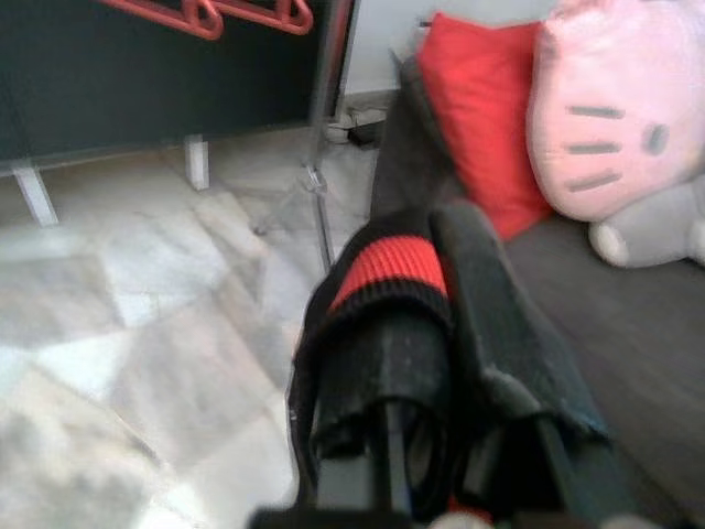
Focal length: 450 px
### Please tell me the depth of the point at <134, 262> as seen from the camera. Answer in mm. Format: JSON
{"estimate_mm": 1048}

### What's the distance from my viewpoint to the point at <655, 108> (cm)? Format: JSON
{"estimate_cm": 61.3}

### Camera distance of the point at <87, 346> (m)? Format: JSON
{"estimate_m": 0.875}

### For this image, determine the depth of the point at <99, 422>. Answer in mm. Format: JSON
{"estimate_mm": 777}

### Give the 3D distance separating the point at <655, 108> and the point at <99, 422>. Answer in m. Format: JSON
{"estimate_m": 1.003}

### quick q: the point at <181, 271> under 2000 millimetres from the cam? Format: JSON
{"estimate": true}

